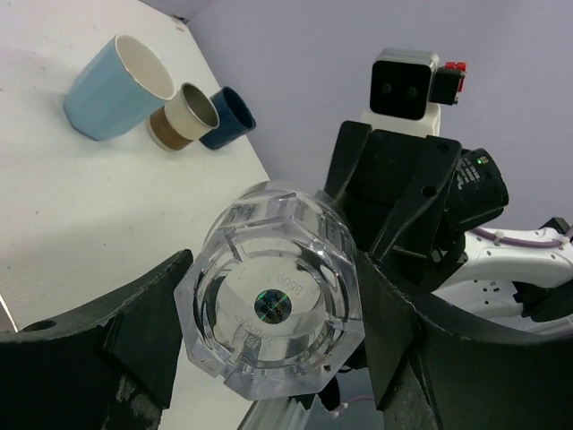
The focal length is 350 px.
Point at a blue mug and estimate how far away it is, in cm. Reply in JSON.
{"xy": [126, 82], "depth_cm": 35.7}
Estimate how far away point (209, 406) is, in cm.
38.5
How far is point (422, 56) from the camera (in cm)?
23.5
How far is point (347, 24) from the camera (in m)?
0.773
